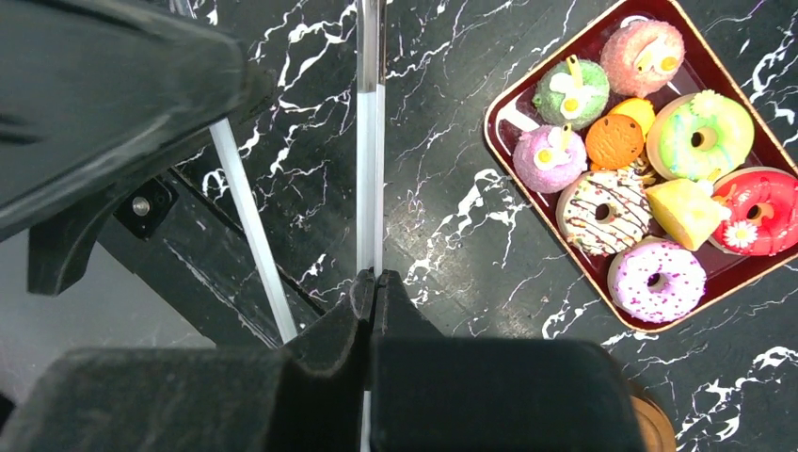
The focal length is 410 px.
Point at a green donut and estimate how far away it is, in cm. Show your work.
Position in the image: (699, 143)
Opposite edges: (700, 92), (700, 179)
Apparent span = 179 - 92 = 87 px
Physical span ≈ 6.3 cm
Depth = focal length * physical span / apparent span = 410 * 6.3 / 87 = 29.7 cm
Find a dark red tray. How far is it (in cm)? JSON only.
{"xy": [702, 74], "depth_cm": 31.3}
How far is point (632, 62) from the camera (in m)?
0.30
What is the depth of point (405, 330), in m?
0.09
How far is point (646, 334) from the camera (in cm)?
36.3
